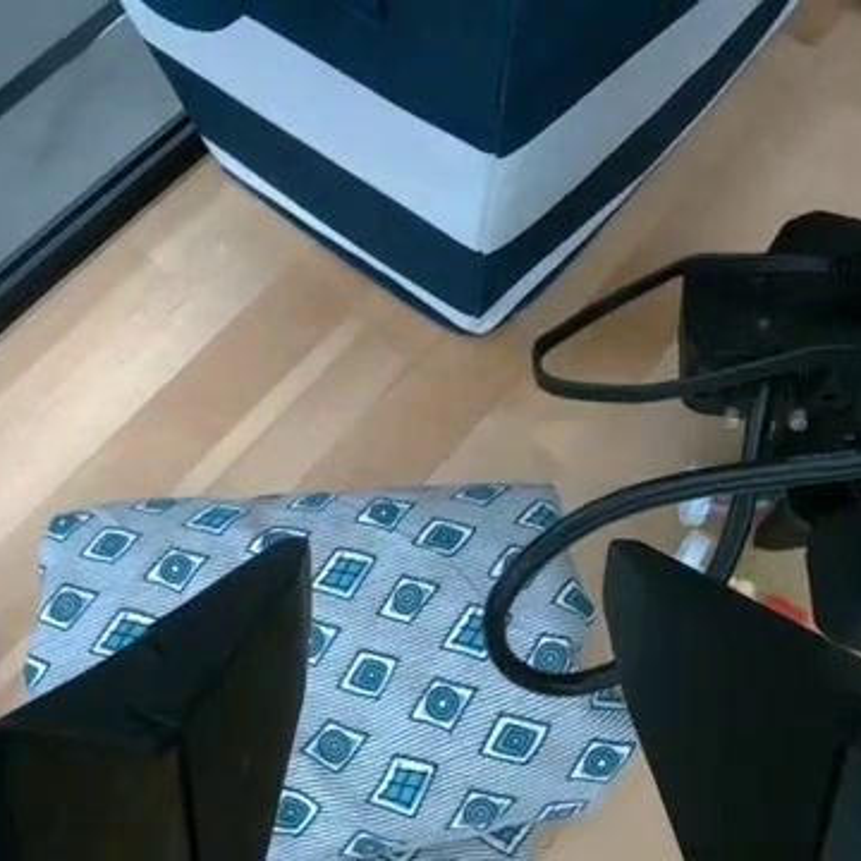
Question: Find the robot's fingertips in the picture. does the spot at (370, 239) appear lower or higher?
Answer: higher

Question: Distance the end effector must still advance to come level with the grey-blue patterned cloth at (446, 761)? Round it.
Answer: 0.12 m

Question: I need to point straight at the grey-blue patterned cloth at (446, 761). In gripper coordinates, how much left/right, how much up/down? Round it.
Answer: right: 0.01 m / down: 0.14 m

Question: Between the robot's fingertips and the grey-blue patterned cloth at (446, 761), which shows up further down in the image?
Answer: the grey-blue patterned cloth at (446, 761)

